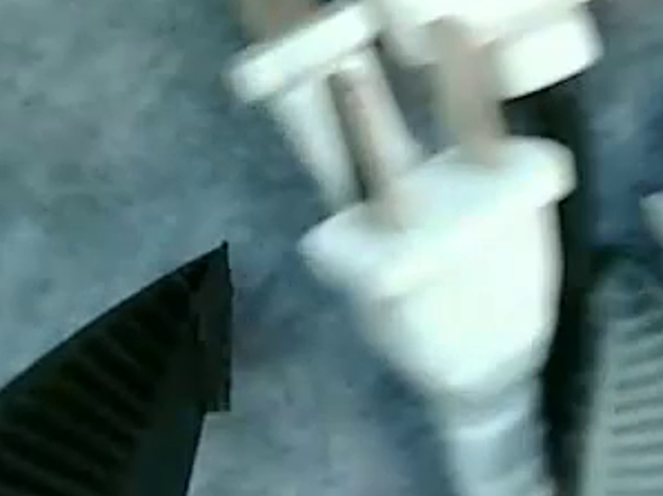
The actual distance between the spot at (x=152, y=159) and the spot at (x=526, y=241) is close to 4.3 cm.
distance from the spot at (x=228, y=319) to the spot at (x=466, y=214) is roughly 3.2 cm
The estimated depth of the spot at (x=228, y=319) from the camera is 11.7 cm.
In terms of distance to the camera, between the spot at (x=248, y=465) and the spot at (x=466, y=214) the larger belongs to the spot at (x=248, y=465).
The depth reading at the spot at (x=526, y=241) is 10.3 cm.
